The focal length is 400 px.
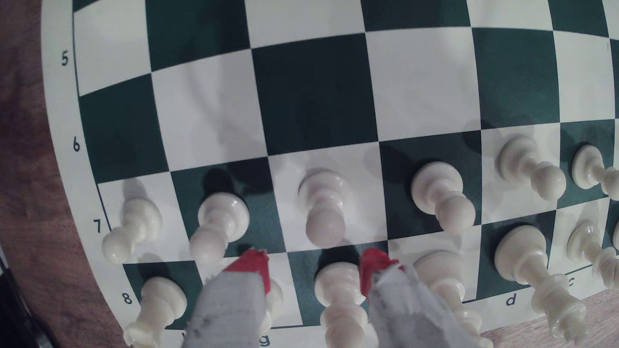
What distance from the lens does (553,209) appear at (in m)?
0.141

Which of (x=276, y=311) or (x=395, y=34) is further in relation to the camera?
(x=276, y=311)

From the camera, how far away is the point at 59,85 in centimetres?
12.3

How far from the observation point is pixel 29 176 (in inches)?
5.40

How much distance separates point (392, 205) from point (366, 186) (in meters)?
0.012

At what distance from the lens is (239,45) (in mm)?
121

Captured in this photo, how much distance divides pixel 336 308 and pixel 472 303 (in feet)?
0.220

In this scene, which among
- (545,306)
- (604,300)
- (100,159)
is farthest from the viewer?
(604,300)

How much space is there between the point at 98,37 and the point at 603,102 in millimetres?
207

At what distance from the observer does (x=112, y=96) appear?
12.6 centimetres

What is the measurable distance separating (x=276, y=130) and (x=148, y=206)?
0.189 feet

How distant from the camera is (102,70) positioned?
12.2 centimetres

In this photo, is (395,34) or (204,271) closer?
(395,34)

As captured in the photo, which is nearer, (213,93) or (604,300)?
(213,93)

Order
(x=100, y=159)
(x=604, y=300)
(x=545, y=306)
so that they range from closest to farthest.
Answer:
1. (x=545, y=306)
2. (x=100, y=159)
3. (x=604, y=300)

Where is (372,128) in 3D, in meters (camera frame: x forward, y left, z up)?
(0.131, -0.016, 0.018)

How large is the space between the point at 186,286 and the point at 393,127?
104 mm

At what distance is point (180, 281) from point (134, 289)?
2.6cm

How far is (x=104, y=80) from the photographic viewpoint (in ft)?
0.405

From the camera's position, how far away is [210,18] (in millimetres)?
118

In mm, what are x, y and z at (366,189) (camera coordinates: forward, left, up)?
(138, -14, -3)

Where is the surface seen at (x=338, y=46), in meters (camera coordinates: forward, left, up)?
(0.122, -0.004, 0.044)

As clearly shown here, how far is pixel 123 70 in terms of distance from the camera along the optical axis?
12.3 centimetres
